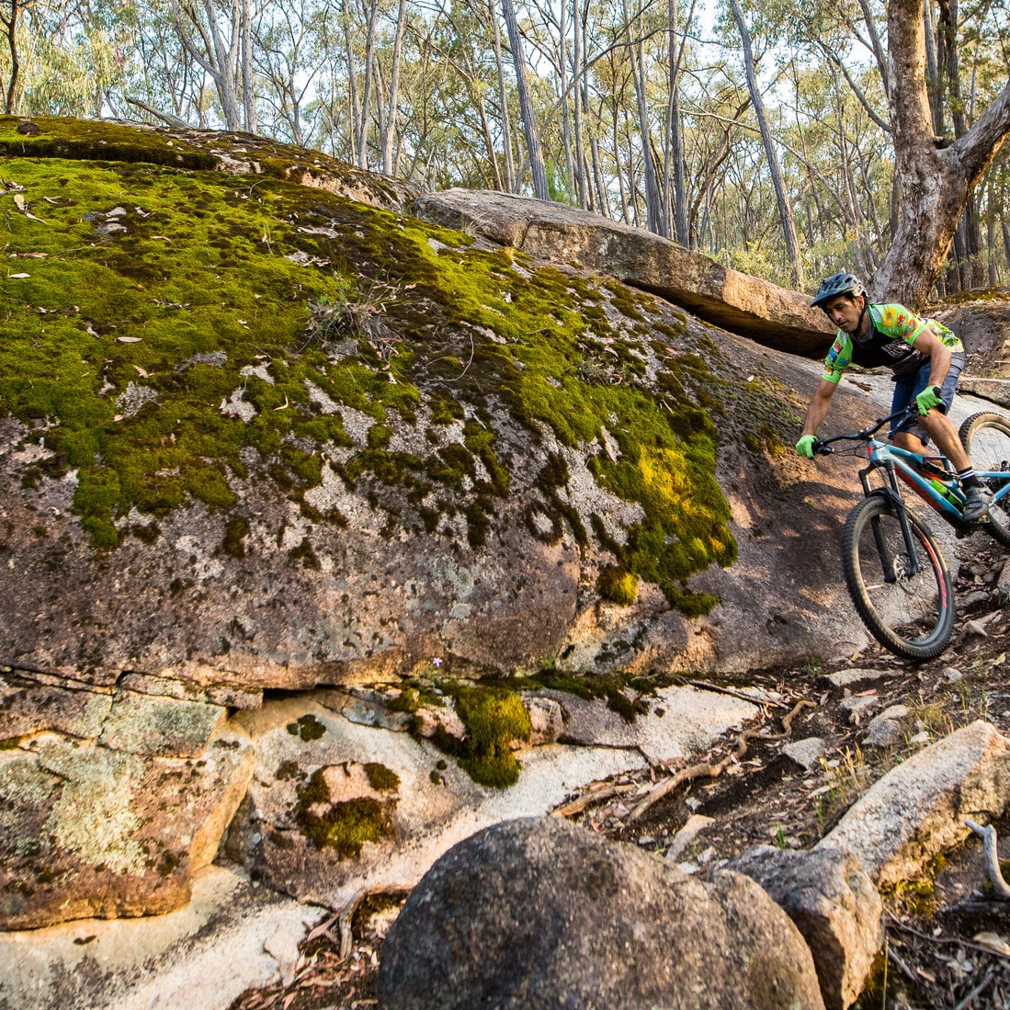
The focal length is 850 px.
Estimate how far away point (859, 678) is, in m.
4.547
